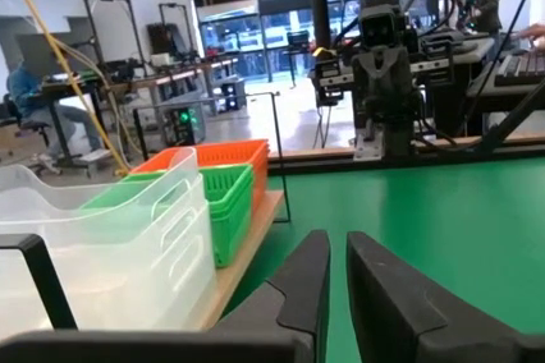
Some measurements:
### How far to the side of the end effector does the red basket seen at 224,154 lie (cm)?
10.4 cm to the left

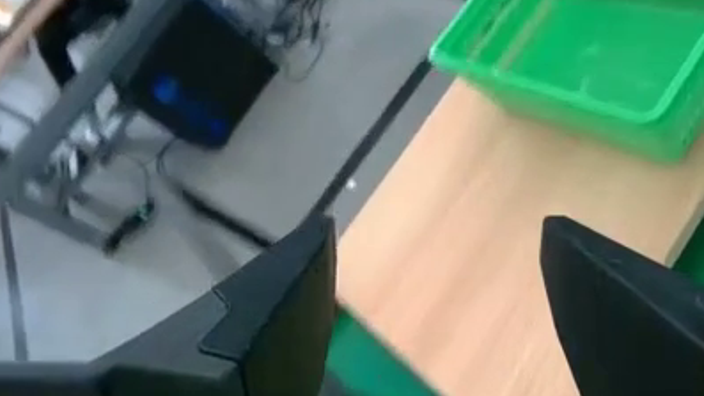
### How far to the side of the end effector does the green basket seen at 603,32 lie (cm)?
12.4 cm to the right

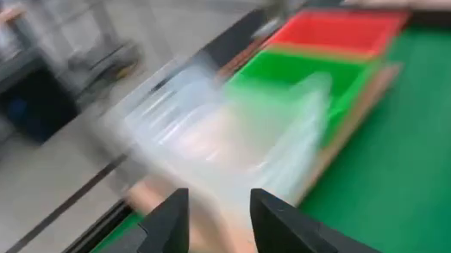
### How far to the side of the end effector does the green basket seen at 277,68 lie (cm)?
11.1 cm to the right

